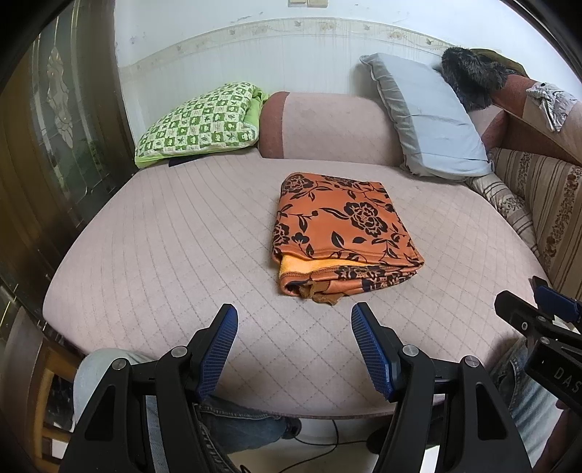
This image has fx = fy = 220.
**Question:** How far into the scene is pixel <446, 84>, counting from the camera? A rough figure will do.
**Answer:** 20 in.

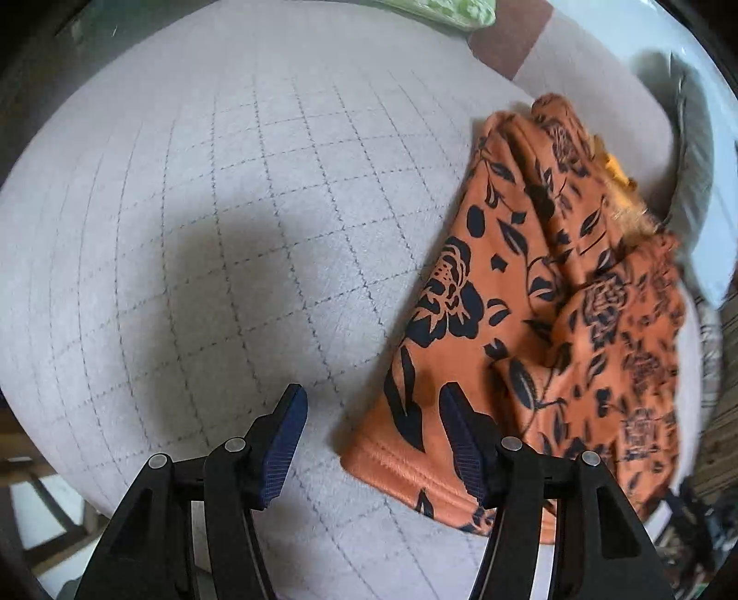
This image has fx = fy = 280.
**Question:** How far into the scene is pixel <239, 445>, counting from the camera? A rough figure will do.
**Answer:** 3 in.

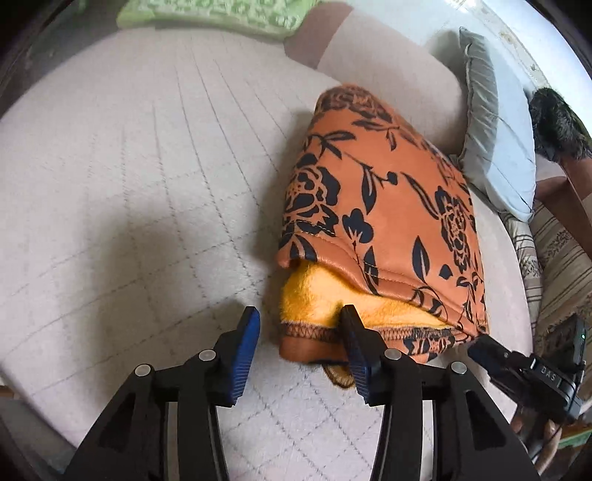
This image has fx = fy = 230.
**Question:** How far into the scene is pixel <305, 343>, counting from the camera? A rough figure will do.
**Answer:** 4 in.

